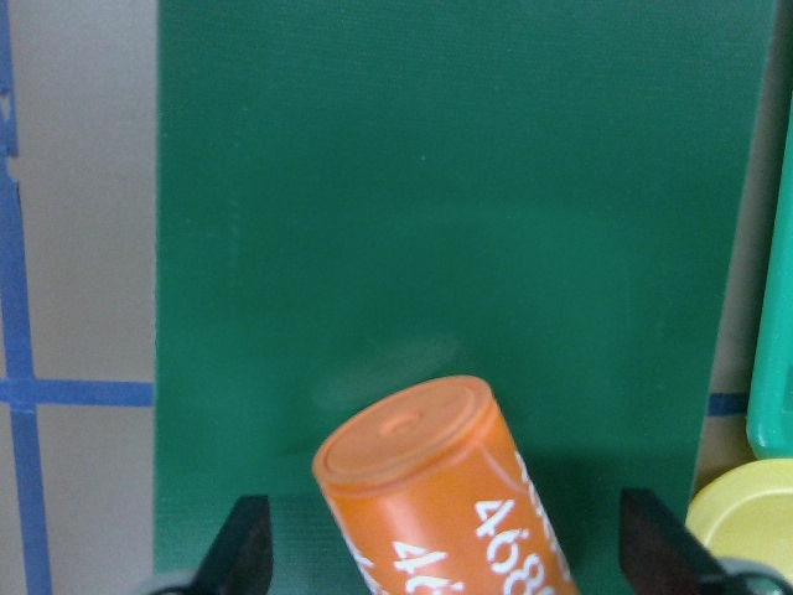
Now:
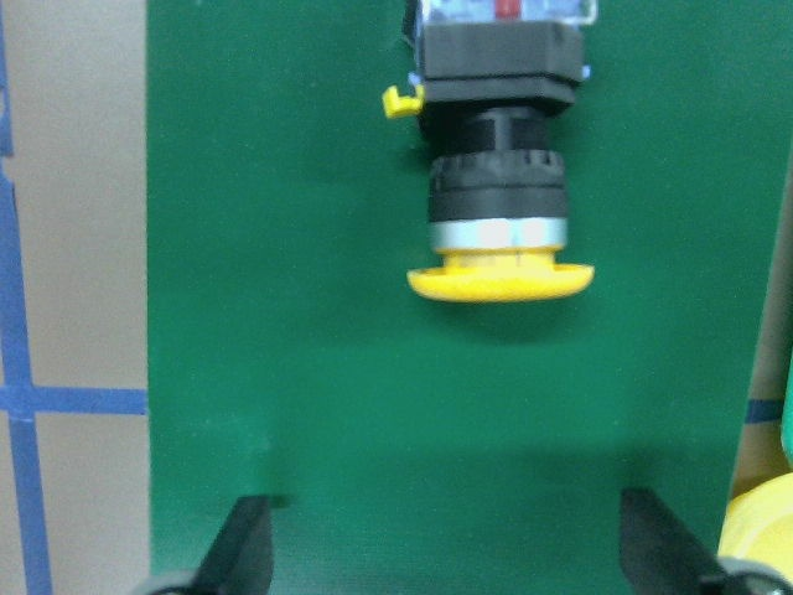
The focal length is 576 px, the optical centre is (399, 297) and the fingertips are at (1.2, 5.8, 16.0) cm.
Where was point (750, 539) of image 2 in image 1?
[715, 525]
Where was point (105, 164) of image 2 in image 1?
[110, 166]
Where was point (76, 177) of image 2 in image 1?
[80, 178]
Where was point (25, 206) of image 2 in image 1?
[29, 205]
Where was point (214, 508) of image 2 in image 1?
[215, 501]
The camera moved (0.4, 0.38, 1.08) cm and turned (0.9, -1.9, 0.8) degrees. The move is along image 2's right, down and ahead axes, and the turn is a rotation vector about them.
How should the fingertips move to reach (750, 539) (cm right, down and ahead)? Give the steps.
Same point in image 1: (715, 525)
Lens distortion: small
Corrected for the turn = (715, 525) rotated by (-0.9, 1.9, -0.8) degrees = (746, 535)
Shift in x = 746 - 750 = -4 px, too small to triangulate
Depth ≈ 19.7 cm
Right of the camera = (x - centre x) · depth / focal length = (750 - 399) · 19.7 / 576 = 12.0 cm
Down from the camera = (y - centre y) · depth / focal length = (539 - 297) · 19.7 / 576 = 8.3 cm
Offset = (right, down, depth) - fingertips = (12.0, 8.3, 19.7) - (1.2, 5.8, 16.0) = (10.8, 2.5, 3.7) cm
Would the fingertips close on that exact spot? no
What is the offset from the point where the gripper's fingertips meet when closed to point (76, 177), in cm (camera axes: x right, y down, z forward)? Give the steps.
Same point in image 1: (80, 178)
Lens distortion: small
Corrected for the turn = (80, 178) rotated by (-0.9, 1.9, -0.8) degrees = (104, 194)
Shift in x = 104 - 76 = 28 px
Pixels from centre = 104 - 399 = -295 px
Depth = (focal length · move right - pixels from centre · move ahead) / shift = (576 · 0.4 - (-295) · 1.08) / 28 = (230.4 - (-318.6)) / 28 = 549 / 28 = 19.6 cm
Right of the camera = (x - centre x) · depth / focal length = (76 - 399) · 19.6 / 576 = -11.0 cm
Down from the camera = (y - centre y) · depth / focal length = (177 - 297) · 19.6 / 576 = -4.1 cm
Offset = (right, down, depth) - fingertips = (-11.0, -4.1, 19.6) - (1.2, 5.8, 16.0) = (-12.2, -9.9, 3.6) cm
Would the fingertips close on that exact spot? no
